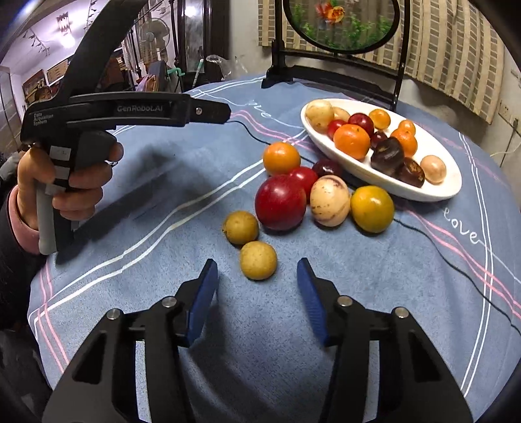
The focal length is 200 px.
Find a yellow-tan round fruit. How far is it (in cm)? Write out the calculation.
Pixel: (257, 256)
Endpoints: (258, 241), (258, 280)
Apparent size = 280 - 241 = 39 px
True size ≈ 2.6 cm
Depth = focal length * true size / apparent size = 200 * 2.6 / 39 = 13.3 cm
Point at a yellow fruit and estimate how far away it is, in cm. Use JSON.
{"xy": [371, 203], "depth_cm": 14.0}
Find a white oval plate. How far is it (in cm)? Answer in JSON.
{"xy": [429, 193], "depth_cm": 13.8}
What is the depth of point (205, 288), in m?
0.092
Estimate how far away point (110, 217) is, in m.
0.170
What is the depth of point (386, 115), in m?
0.262
